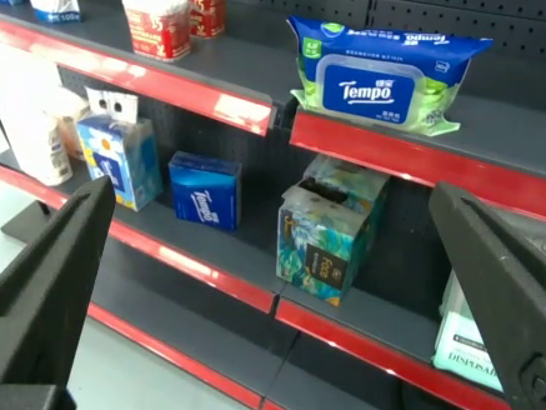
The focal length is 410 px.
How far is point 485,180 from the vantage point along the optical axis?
1.446 ft

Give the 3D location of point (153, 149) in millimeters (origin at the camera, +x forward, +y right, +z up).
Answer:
(929, -279, 128)

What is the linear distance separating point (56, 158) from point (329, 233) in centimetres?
73.6

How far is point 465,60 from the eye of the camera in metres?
0.41

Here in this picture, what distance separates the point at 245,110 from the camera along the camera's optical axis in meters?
0.53

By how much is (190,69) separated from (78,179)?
2.057 feet

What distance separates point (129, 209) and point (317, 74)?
64.9cm

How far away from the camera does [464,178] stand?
0.45 meters

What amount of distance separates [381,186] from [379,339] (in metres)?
0.26

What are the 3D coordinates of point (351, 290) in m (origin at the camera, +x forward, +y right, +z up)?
(0.791, 0.147, -0.163)

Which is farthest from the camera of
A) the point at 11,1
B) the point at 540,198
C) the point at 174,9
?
the point at 11,1

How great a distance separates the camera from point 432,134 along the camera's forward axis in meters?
0.46

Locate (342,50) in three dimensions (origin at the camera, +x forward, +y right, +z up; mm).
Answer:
(439, 72, 162)

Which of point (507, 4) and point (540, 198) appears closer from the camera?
point (540, 198)

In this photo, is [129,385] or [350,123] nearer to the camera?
[350,123]

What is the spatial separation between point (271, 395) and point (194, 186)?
22.29 inches

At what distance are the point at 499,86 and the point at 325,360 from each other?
785 millimetres

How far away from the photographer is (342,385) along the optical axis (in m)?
1.04

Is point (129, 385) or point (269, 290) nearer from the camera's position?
point (269, 290)

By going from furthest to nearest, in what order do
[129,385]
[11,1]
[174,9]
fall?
[129,385] → [11,1] → [174,9]

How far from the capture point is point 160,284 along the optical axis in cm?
124.4

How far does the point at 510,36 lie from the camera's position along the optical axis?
0.62 meters

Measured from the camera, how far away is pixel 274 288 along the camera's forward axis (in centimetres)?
79.0
